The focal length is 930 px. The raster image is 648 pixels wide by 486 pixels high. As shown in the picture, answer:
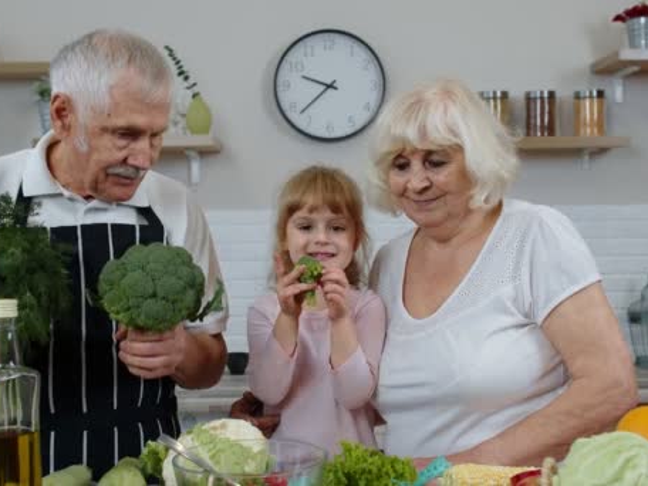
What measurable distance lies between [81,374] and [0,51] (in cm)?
244

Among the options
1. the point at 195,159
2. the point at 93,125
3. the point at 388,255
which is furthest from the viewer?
the point at 195,159

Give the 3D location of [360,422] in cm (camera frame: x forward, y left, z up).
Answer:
(204, -8, -39)

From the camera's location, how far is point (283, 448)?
1.28 meters

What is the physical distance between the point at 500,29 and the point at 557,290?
250 cm

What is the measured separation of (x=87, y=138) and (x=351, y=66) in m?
2.31

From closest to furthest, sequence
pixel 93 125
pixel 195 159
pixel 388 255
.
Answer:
pixel 93 125
pixel 388 255
pixel 195 159

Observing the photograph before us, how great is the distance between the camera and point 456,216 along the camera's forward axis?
1914mm

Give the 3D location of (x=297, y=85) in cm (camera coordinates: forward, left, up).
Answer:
(395, 11, 66)

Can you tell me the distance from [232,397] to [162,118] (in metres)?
1.69

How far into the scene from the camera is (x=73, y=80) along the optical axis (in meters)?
1.76

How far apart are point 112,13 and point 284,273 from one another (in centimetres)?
229

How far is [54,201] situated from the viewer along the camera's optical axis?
1.93 m

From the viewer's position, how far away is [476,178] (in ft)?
6.02

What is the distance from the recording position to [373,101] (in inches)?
156

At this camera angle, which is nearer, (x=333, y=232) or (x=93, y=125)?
(x=93, y=125)

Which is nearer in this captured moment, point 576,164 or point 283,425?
point 283,425

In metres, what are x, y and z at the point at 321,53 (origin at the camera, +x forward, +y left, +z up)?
(3.95, 0.01, 0.80)

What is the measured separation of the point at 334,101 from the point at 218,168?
57cm

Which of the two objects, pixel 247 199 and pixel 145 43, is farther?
pixel 247 199

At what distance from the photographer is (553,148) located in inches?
155

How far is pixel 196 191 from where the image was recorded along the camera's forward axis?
3.98 meters

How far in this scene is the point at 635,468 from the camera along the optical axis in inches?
44.9
